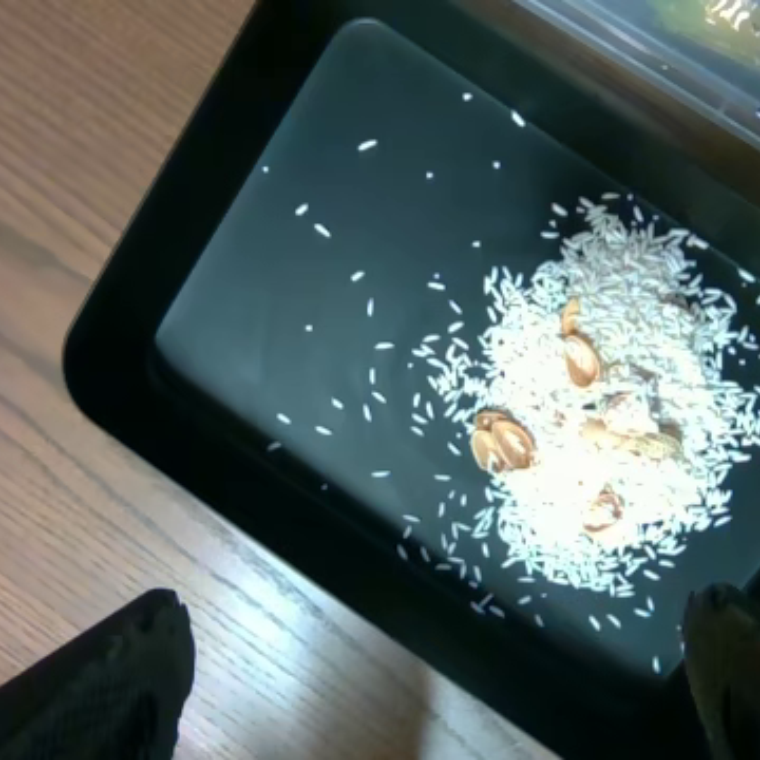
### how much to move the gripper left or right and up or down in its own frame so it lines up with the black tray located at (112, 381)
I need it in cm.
12.3 cm left, 4.4 cm down

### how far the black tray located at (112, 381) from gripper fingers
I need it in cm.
About 21.2 cm

